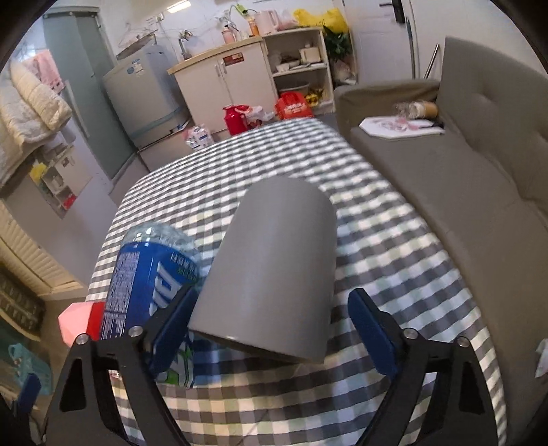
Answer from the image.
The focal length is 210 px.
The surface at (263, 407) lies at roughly 3.9 inches from the camera.
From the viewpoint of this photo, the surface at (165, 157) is 62.7 inches away.
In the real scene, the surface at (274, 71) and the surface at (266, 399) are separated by 76.0 inches, point to point.
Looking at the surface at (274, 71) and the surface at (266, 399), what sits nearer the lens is the surface at (266, 399).
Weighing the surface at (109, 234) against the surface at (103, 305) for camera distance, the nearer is the surface at (103, 305).
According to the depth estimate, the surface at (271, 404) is 3.9 inches from the camera.
